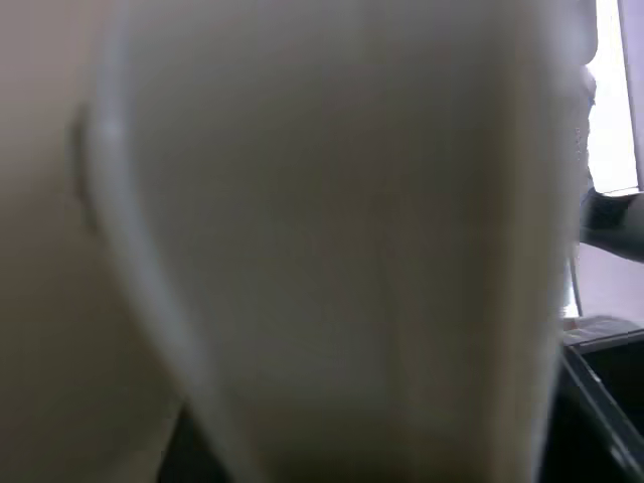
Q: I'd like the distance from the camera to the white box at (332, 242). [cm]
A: ~9.9 centimetres
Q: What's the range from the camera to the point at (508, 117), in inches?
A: ~5.5 inches
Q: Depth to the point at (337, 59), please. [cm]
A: ~11.3 centimetres
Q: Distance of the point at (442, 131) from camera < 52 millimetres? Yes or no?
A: no
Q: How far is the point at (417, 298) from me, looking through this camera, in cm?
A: ~9.9 centimetres
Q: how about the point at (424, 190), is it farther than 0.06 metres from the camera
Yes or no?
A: yes
